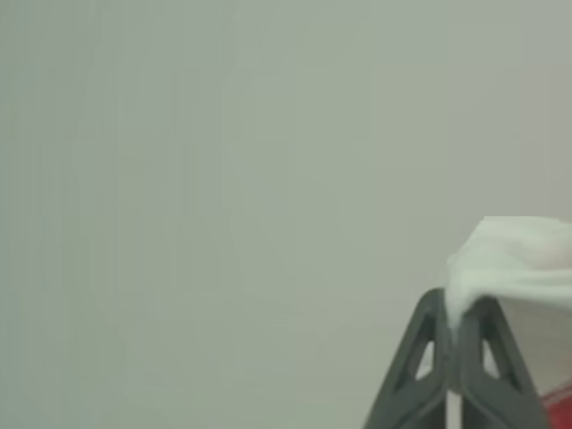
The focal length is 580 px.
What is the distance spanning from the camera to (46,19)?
461 mm

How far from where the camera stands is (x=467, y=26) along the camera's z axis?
425 millimetres

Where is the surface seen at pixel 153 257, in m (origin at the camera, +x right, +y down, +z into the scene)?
(-0.087, 0.030, 0.427)

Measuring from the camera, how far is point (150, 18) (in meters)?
0.451

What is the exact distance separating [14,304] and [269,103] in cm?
21.6

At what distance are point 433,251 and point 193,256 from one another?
0.167 m

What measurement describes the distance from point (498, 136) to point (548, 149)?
40 mm

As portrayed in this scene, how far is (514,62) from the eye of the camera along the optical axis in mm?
416

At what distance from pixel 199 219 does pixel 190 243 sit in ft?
0.059

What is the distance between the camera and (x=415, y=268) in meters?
0.408

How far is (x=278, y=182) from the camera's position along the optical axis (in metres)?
0.424

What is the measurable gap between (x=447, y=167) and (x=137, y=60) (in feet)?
0.757

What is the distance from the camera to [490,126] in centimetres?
41.3

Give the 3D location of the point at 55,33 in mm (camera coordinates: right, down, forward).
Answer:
(-156, -126, 458)

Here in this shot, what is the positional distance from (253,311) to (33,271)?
0.146 metres

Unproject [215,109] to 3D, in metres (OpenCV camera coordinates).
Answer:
(-0.047, -0.073, 0.433)

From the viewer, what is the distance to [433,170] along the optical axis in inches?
16.29

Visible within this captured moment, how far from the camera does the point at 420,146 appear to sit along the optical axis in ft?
1.367
